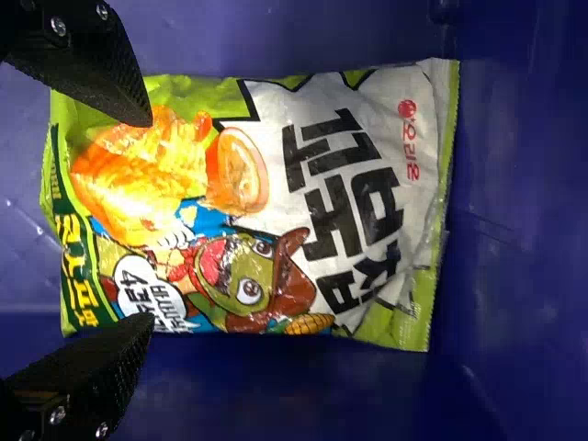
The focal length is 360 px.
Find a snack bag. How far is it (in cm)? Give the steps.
Location: (354, 202)
Edge pixels: (240, 332), (251, 80)
Size in pixels = √((251 - 240)² + (332 - 80)²) = 252 px
Physical size ≈ 13.7 cm
Distance from the camera = focal length · physical size / size in pixels = 360 · 13.7 / 252 = 19.6 cm
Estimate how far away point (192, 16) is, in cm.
21.6
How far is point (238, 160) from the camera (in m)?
0.185
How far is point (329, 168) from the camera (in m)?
0.186
